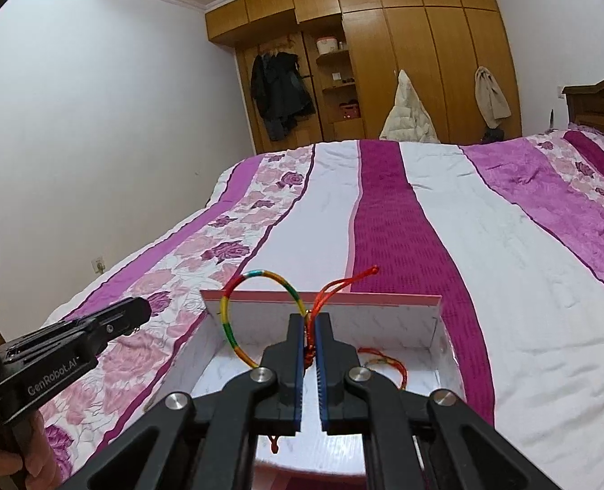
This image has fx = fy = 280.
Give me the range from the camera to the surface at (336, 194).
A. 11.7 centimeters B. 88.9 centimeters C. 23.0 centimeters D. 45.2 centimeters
B
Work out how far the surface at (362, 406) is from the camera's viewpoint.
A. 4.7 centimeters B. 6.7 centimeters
B
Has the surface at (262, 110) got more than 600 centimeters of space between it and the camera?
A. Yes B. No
B
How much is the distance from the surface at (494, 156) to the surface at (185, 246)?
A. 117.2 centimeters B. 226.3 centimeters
A
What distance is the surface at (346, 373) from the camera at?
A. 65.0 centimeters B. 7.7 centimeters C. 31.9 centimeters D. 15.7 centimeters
B
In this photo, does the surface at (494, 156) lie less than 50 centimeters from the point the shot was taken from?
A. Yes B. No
B
